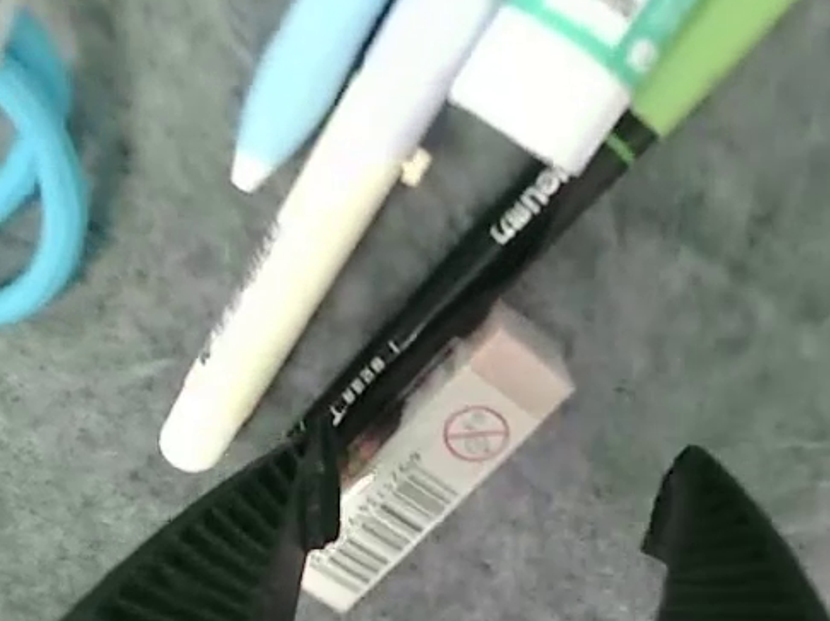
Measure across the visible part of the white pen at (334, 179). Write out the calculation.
Physical span ≈ 1.2 cm
Edge pixels: (304, 162), (379, 206)
Apparent span = √((379 - 304)² + (206 - 162)²) = 87 px
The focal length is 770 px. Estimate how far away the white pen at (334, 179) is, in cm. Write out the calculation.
Distance from the camera = focal length × physical span / apparent span = 770 × 1.2 / 87 = 10.6 cm
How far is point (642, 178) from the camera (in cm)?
11.4
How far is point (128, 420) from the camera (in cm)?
13.6
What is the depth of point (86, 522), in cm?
14.6
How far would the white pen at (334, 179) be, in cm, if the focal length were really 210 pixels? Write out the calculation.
Distance from the camera = focal length × physical span / apparent span = 210 × 1.2 / 87 = 2.9 cm
